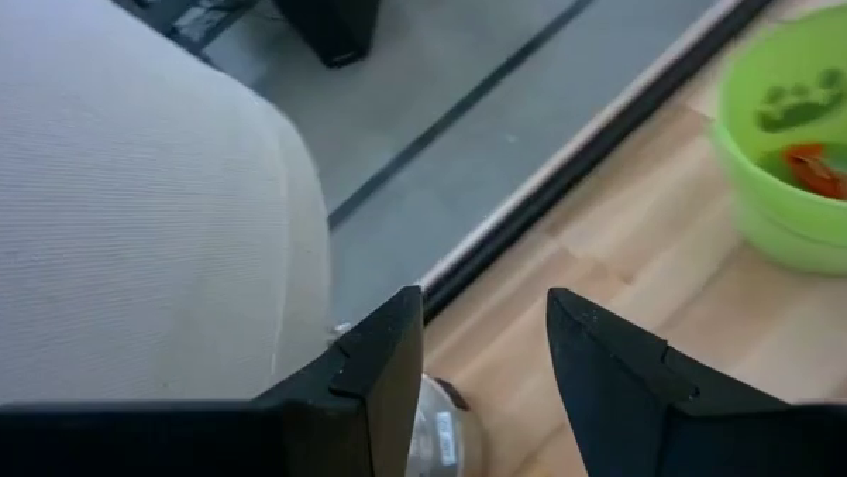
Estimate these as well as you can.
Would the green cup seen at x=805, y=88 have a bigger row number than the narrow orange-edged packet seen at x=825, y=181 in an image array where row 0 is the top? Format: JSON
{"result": "no"}

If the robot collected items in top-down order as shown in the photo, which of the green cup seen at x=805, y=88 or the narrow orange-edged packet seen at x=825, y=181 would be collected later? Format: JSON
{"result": "the narrow orange-edged packet"}

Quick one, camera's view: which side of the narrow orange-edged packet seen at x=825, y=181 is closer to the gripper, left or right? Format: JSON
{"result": "left"}

